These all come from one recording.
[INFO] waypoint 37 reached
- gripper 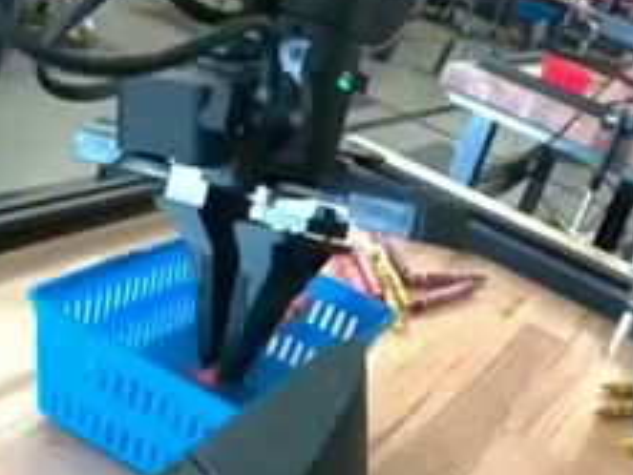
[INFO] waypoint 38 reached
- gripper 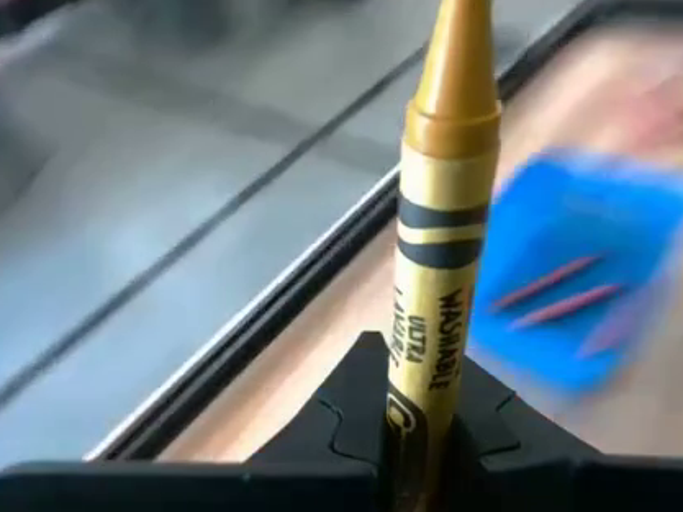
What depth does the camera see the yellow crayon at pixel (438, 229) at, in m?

0.06 m

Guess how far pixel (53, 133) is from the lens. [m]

2.97 m

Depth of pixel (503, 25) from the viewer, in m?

2.55 m

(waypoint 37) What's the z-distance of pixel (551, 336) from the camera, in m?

0.66 m

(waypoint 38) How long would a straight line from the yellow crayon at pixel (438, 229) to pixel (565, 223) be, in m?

0.37 m

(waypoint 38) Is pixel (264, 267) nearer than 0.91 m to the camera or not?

no

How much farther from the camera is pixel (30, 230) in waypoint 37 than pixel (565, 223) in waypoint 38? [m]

0.15 m

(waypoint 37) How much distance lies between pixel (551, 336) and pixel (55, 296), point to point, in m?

0.39 m

